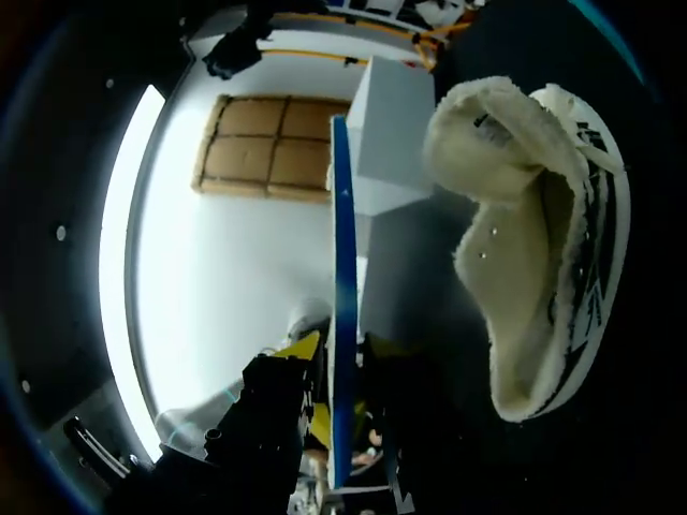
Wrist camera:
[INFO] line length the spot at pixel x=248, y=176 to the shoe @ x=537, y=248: 1.55 meters
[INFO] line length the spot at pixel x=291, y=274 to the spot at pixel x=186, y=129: 1.55 meters
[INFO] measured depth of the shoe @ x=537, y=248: 0.13 meters
